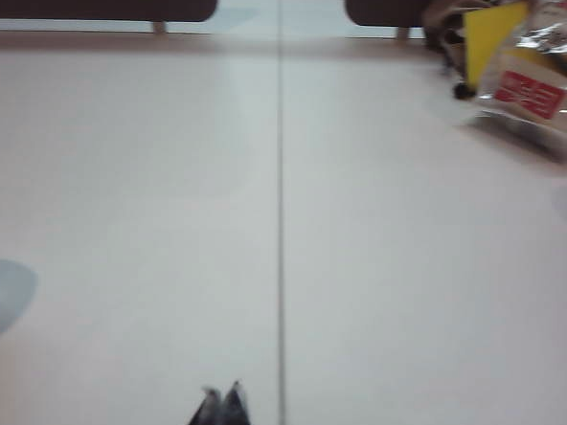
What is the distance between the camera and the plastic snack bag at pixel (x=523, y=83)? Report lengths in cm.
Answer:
42.0cm
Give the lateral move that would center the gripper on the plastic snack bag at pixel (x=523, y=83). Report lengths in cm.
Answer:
24.8cm right
